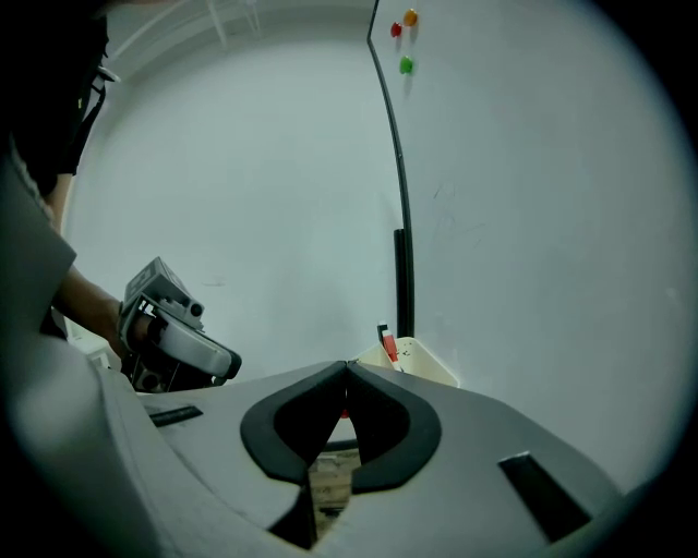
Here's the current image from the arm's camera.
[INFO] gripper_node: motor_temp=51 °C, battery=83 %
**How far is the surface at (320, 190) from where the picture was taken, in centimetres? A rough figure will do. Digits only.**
62

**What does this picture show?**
A gripper's camera looks toward white boards with a few round coloured magnets and a small cream holder with markers, while a person's hand holds a grey device on the left.

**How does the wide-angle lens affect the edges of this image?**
The corners are dark and straight lines near the edges look curved.

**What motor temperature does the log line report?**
51 °C

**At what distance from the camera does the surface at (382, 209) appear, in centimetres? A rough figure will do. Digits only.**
66

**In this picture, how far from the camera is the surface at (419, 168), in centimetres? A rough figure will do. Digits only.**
17

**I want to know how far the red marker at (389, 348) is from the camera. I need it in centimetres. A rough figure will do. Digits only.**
20

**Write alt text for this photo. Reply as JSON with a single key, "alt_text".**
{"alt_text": "Fisheye view past a grey and black gripper toward a whiteboard with coloured magnets and a small cream holder, with a hand holding a grey device on the left."}

